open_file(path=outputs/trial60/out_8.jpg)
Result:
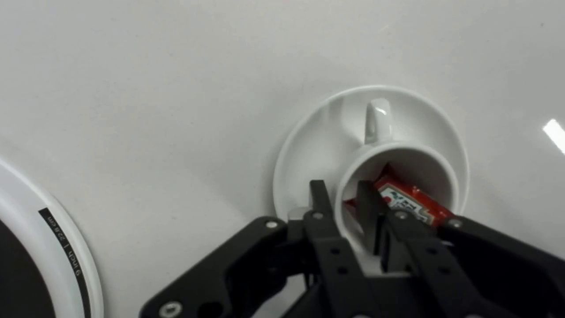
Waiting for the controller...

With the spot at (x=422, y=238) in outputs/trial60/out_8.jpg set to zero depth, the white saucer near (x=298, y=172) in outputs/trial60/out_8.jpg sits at 9 cm.
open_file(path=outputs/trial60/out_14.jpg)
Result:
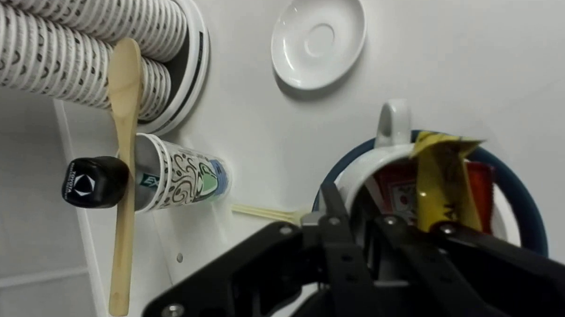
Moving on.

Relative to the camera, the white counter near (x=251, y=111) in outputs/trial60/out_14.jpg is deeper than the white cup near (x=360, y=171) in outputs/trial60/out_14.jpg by 29 cm.
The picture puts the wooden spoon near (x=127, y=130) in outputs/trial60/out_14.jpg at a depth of 37 cm.
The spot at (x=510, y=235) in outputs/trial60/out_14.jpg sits 24 cm from the camera.
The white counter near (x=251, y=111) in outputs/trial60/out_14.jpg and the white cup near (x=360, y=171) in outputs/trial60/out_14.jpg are 31 cm apart.
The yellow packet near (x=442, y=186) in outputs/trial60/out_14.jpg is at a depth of 15 cm.
